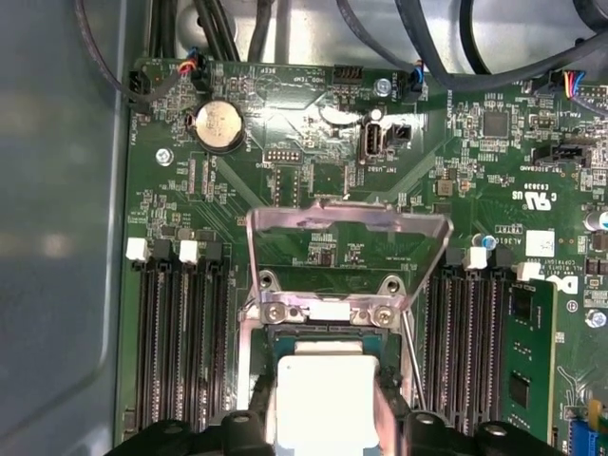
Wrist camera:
1. From the camera, how far is the cpu at (328, 400), in millimeters? A rough figure will do. Number only.
149
2. Estimate, in the real 3D scene, the distance from the cpu at (328, 400) to the surface at (169, 389). Use millimeters. A rough figure will do. Number only.
69
3. What is the distance between the camera and the surface at (507, 141), in millimeters? A rough figure will do. Number only.
169
4. I need the actual distance from the surface at (507, 141) to the surface at (225, 238), not the on-screen one. Use millimeters. A rough figure will do. Number only.
134
5. How far off is the surface at (295, 398) from whoever took this picture, in millimeters? A rough figure will do. Number only.
149
